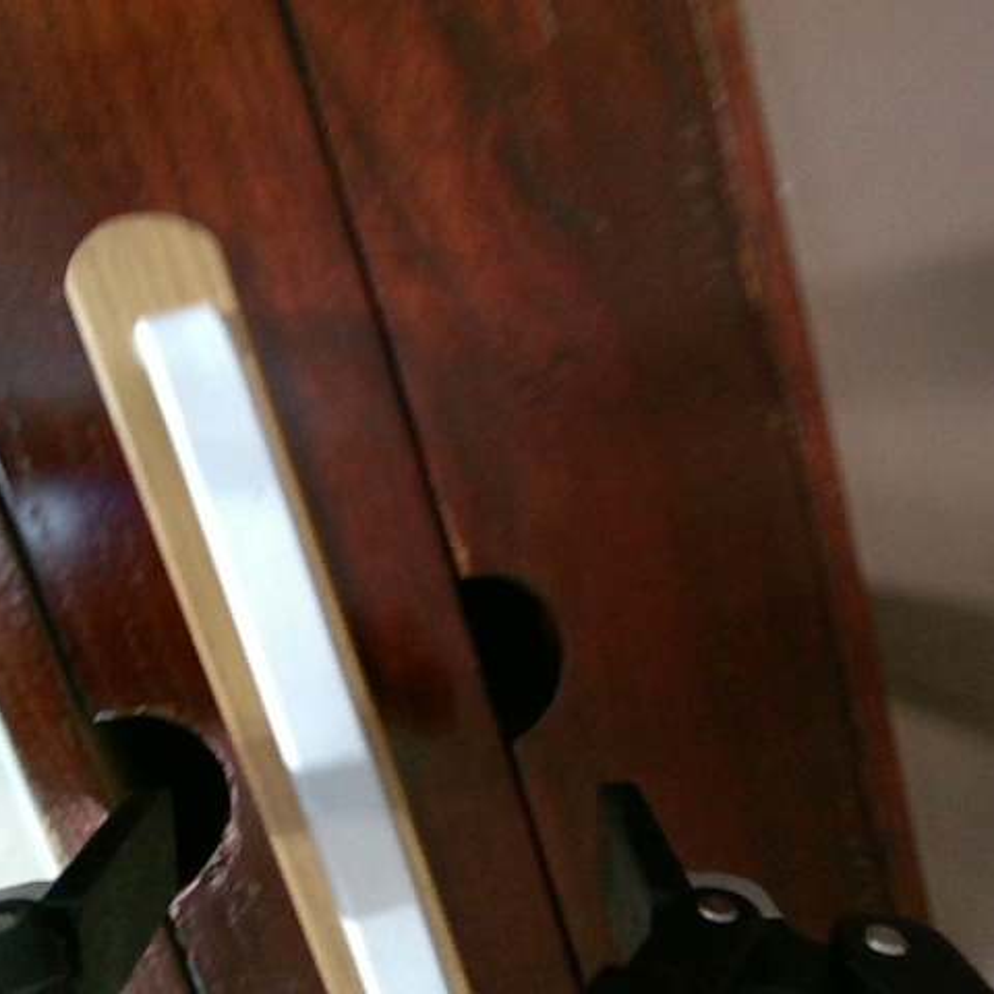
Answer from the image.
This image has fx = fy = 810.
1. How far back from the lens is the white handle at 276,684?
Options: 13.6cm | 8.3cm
13.6cm
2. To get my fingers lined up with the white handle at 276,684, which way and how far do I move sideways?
left 1.5cm
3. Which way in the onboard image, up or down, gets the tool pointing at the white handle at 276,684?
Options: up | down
up
